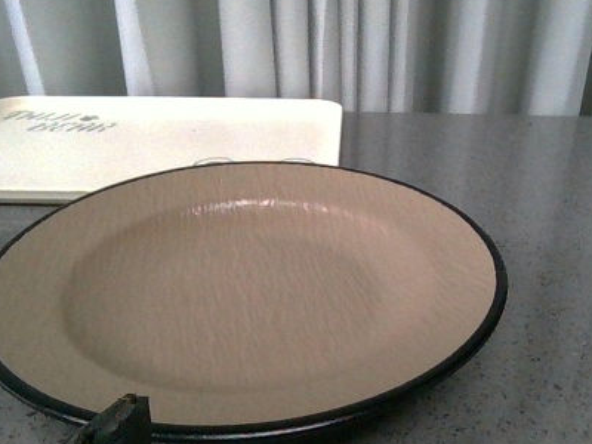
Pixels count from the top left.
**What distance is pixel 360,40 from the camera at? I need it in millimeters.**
around 633 mm

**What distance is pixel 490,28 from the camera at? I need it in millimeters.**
around 623 mm

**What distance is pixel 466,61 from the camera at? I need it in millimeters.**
around 639 mm

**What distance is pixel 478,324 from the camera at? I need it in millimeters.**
around 210 mm

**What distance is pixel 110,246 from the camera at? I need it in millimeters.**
around 294 mm

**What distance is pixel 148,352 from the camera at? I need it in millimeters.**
around 245 mm

